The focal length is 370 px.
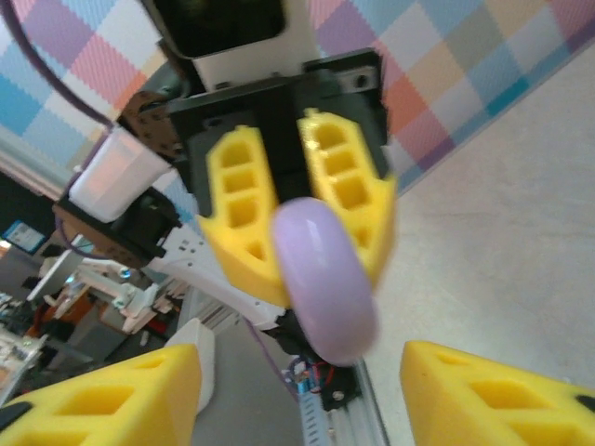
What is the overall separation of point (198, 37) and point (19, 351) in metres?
3.396

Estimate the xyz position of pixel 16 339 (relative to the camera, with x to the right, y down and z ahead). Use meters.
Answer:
(-2.057, 0.857, 2.687)

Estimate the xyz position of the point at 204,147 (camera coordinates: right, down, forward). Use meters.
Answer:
(-0.033, -0.028, 0.135)

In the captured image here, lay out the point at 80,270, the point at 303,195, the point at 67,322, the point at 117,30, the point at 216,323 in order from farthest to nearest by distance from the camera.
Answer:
the point at 67,322 → the point at 80,270 → the point at 216,323 → the point at 117,30 → the point at 303,195

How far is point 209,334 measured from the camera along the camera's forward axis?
2.998 feet

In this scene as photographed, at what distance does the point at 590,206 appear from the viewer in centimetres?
45.6

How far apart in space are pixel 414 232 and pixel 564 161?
244mm

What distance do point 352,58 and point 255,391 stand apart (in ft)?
2.247

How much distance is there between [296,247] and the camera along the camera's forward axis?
0.305 ft

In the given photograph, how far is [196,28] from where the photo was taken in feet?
0.395

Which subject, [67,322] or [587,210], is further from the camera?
[67,322]

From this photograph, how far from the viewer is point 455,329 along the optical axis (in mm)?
487

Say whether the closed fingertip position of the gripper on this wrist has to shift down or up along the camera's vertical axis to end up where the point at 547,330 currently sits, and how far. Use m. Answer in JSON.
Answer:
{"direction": "down", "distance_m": 0.085}

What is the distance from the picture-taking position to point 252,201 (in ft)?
0.399

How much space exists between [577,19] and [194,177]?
0.870 m

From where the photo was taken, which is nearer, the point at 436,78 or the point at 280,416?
the point at 280,416

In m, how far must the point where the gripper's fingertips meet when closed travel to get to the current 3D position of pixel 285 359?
0.642

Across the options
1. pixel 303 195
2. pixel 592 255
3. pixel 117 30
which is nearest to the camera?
pixel 303 195

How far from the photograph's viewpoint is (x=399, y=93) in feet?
2.348

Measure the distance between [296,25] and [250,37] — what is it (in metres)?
0.022

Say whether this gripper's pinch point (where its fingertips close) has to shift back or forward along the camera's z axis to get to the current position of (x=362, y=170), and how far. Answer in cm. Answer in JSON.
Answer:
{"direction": "forward", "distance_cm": 2.8}

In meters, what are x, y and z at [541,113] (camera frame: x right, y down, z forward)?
(0.417, -0.186, 0.608)

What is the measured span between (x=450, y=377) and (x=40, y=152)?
0.845 metres

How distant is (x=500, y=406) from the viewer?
0.232ft

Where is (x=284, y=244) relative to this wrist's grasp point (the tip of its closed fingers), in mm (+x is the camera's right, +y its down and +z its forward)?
(-4, -30, 2)

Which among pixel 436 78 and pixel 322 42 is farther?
pixel 436 78

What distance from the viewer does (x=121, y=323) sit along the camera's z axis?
348.4 centimetres
